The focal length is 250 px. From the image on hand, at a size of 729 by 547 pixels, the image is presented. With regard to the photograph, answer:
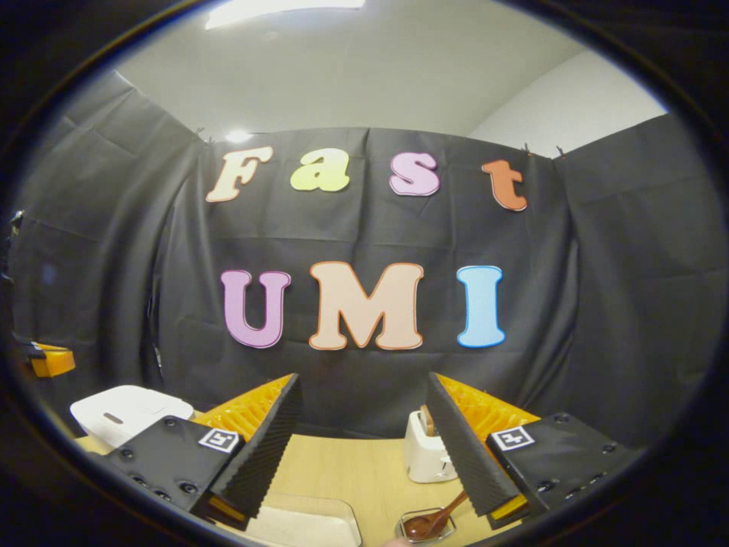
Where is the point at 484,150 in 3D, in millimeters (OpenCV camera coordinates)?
(653, -766, 1056)

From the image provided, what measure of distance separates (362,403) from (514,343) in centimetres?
57.5

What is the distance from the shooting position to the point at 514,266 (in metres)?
0.81

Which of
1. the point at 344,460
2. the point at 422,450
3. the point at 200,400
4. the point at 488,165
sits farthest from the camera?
the point at 488,165

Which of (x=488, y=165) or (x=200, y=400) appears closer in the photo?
(x=200, y=400)

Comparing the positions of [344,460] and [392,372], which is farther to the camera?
[392,372]

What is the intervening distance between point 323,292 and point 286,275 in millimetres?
141

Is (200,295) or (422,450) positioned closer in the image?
(422,450)

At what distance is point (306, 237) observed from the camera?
32.61 inches

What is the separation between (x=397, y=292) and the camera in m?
0.81

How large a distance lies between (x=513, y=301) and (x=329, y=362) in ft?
2.28

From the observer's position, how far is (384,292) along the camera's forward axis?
2.671 feet

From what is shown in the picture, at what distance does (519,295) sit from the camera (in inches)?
29.87

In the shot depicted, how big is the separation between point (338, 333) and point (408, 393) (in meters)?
0.34

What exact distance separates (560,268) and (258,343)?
3.846ft

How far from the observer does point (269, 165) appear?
0.89m

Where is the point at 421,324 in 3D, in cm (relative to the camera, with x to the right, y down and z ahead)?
(19.2, 19.1, 78.5)

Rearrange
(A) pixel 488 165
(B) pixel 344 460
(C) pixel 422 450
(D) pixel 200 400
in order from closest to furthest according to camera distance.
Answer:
(C) pixel 422 450 < (B) pixel 344 460 < (D) pixel 200 400 < (A) pixel 488 165

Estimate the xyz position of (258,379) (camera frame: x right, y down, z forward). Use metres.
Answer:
(-0.372, 0.417, 0.720)

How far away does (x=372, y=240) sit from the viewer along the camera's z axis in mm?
871

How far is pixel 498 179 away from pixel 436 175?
12.57 inches

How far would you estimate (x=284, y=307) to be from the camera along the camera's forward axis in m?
0.78

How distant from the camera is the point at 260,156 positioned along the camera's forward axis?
2.909ft
